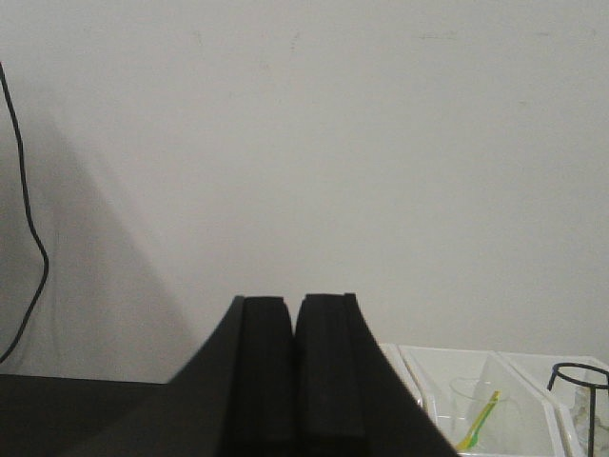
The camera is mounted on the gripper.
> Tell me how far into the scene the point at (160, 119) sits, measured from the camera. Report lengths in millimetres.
820 mm
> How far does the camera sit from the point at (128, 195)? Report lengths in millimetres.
828 mm
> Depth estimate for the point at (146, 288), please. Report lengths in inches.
33 in
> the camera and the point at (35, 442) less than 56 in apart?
Yep
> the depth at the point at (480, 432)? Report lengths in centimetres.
63 cm
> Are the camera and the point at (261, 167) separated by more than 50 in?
Nope
